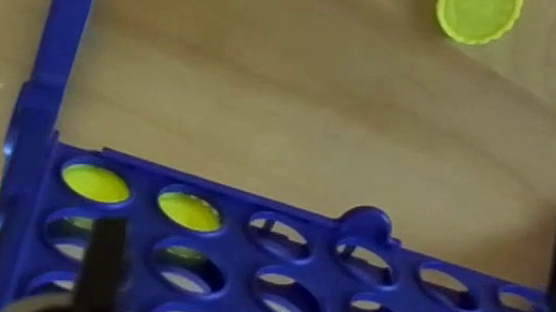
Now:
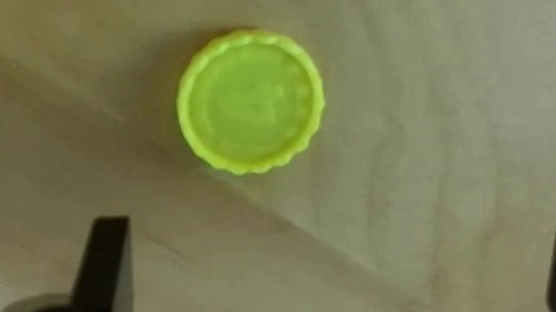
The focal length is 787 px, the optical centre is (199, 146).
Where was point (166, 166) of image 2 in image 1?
[427, 42]
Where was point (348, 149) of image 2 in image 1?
[535, 27]
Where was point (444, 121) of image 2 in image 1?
out of view
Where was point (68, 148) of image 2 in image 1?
[373, 34]
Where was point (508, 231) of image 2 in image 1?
out of view
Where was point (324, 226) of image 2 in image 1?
[518, 74]
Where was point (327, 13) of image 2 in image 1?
out of view
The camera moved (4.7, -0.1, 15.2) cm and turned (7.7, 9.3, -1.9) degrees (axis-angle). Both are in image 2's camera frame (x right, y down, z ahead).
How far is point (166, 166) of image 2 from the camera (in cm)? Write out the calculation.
Match in image 1: (427, 42)
Lens distortion: small
Corrected for the turn = (427, 42) rotated by (-7.7, -9.3, 1.9) degrees = (294, 155)
Shift in x = 294 - 166 = 128 px
Pixels from centre = 294 - 199 = 95 px
Depth = (focal length · move right - pixels from centre · move ahead) / shift = (787 · 4.7 - 95 · 15.2) / 128 = (3698.9 - 1444) / 128 = 2254.9 / 128 = 17.6 cm
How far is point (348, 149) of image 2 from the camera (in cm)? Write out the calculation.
Match in image 1: (535, 27)
Lens distortion: small
Corrected for the turn = (535, 27) rotated by (-7.7, -9.3, 1.9) degrees = (392, 146)
Shift in x = 392 - 348 = 44 px
Pixels from centre = 392 - 199 = 193 px
Depth = (focal length · move right - pixels from centre · move ahead) / shift = (787 · 4.7 - 193 · 15.2) / 44 = (3698.9 - 2933.6) / 44 = 765.3 / 44 = 17.4 cm
